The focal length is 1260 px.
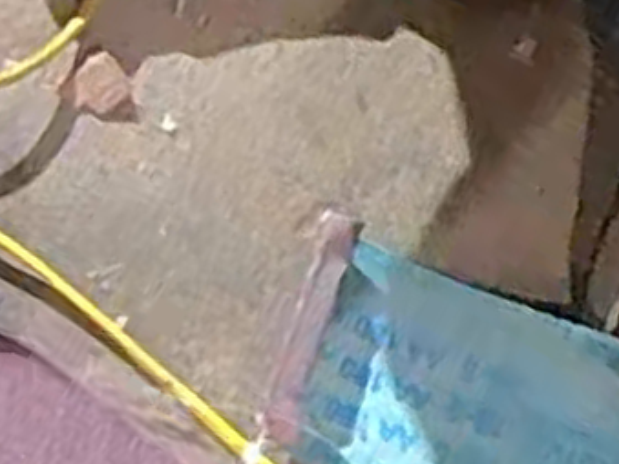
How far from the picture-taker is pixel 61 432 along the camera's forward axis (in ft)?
0.948

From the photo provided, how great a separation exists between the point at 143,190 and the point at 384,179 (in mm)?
103

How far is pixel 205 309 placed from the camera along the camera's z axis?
1.692 ft

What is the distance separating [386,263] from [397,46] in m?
0.100

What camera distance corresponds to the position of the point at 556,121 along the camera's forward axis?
556mm

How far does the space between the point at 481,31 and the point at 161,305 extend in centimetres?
18.6

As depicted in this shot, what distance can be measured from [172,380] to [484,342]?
12.7 centimetres

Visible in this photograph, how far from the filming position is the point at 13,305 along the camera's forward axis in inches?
19.68

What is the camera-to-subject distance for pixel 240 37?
0.554 meters

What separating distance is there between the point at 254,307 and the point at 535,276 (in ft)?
0.395

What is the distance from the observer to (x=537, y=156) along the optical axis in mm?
553

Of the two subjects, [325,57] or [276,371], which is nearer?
[276,371]

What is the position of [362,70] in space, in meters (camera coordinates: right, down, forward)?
(0.023, -0.071, 0.555)

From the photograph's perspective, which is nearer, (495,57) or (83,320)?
(83,320)

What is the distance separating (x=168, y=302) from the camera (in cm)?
51.6

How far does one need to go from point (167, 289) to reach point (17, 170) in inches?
3.19

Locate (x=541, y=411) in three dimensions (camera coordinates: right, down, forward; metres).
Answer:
(0.090, 0.070, 0.513)

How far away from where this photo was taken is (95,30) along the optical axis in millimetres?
538

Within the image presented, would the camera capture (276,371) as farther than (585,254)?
No

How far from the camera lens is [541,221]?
54.9cm

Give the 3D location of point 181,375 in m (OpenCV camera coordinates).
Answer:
(-0.051, 0.057, 0.506)
